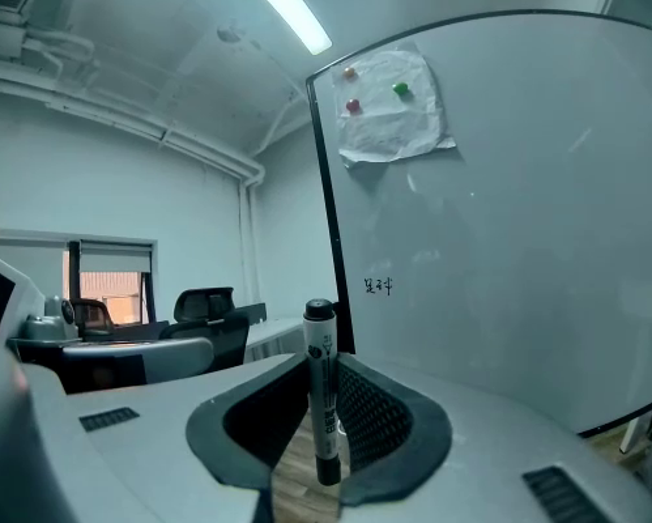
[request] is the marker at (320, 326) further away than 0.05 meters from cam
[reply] yes
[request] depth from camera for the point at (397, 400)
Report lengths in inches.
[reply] Roughly 2.4 inches.
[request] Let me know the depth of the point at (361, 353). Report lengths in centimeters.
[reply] I'd say 34.6 centimeters.
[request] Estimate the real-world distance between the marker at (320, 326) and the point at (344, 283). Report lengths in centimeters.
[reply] 27.0 centimeters
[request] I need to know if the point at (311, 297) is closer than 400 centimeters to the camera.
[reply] yes
